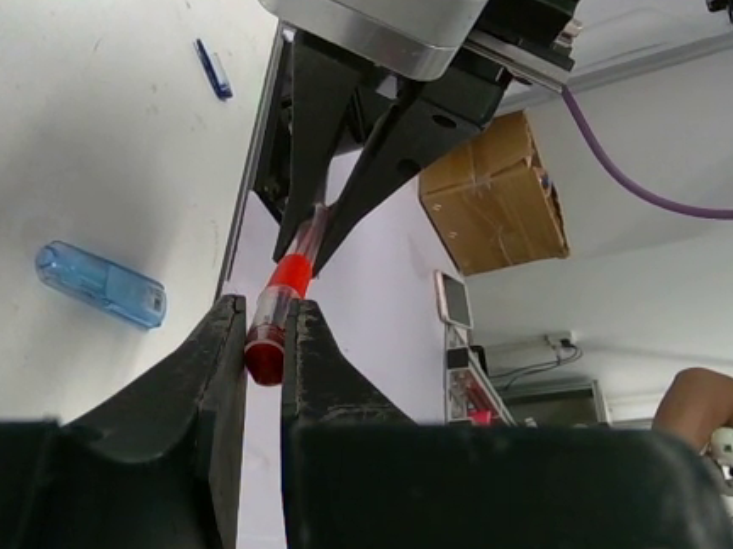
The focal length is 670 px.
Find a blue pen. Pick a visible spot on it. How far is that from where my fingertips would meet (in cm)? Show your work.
Where the fingertips would meet: at (268, 313), depth: about 14.9 cm
Blue pen: at (77, 273), depth: about 32.7 cm
Ahead = object depth - fingertip depth = 32.7 - 14.9 = 17.8 cm
Right of the fingertips: about -10.0 cm
Down from the fingertips: about 0.1 cm
Distance = sqrt(ahead^2 + right^2 + down^2) = sqrt(17.8^2 + (-10.0)^2 + 0.1^2) = 20.4 cm
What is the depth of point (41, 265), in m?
0.317
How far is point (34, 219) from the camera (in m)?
0.324
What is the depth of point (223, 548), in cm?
8.6
